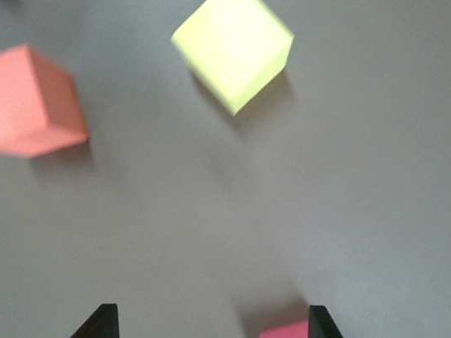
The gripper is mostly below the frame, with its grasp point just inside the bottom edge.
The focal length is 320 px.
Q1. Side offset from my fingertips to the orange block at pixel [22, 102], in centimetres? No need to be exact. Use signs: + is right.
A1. -15

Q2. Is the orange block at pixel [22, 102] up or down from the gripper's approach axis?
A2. up

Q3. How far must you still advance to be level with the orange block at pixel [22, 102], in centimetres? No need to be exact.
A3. 8

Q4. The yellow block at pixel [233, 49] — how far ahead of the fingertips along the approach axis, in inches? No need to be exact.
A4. 3

